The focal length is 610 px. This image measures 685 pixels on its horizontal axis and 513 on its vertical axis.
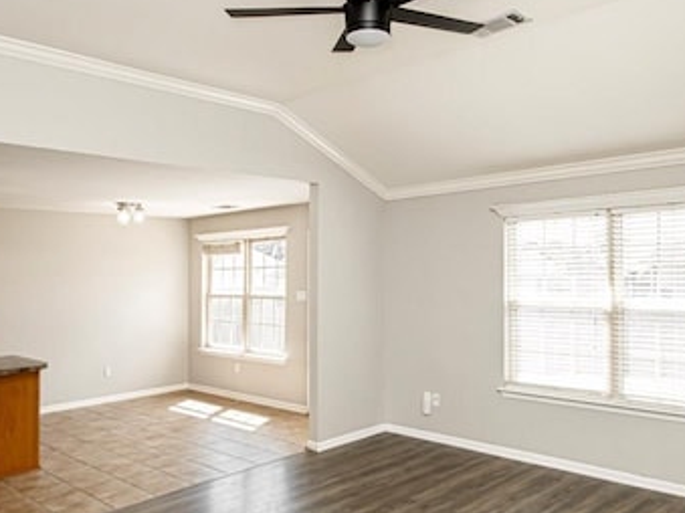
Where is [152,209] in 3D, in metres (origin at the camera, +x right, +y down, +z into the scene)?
(-2.29, -0.57, 7.55)

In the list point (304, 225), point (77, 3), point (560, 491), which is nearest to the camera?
point (77, 3)

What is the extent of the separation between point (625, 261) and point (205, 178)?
344cm

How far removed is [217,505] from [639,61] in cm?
394

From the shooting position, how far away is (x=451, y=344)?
5734 mm

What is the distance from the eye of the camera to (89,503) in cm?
429

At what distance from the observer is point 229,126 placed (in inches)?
190

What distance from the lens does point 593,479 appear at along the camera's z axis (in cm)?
465

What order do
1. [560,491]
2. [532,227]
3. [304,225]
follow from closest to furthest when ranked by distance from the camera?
1. [560,491]
2. [532,227]
3. [304,225]

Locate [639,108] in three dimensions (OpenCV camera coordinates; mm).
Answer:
(1958, -974, 4014)

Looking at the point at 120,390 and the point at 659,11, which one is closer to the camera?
the point at 659,11

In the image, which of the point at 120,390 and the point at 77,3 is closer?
the point at 77,3

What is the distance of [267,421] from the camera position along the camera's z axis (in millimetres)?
6682

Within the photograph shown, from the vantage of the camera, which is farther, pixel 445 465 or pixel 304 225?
pixel 304 225

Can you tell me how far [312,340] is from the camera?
5539 mm

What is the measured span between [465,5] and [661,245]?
96.7 inches

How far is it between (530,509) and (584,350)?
1.43m

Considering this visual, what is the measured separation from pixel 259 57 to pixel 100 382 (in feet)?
17.4

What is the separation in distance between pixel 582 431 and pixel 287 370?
354 cm

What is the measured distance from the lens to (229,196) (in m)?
6.46

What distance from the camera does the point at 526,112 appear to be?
4.39 meters

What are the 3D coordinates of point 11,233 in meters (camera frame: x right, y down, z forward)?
(-3.77, -0.26, 7.14)

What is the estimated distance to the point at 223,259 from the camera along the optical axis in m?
8.31
